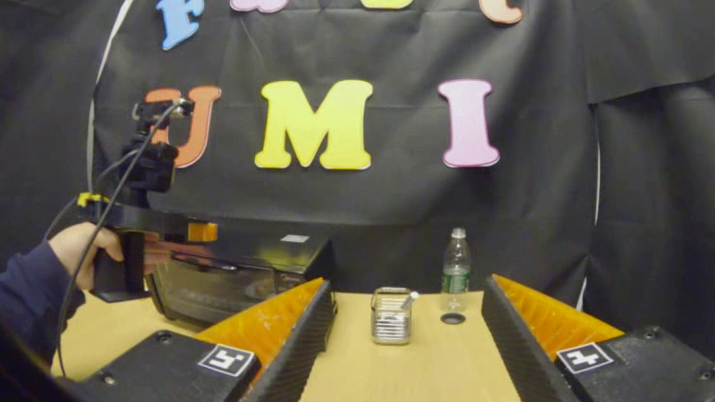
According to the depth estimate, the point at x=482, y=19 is 80.9 cm from the camera.
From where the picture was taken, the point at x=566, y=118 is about 79.0 cm away.
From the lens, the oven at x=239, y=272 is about 45.5 cm away.
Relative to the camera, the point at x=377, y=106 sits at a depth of 86.5 cm.
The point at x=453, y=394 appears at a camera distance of 36.2 cm.
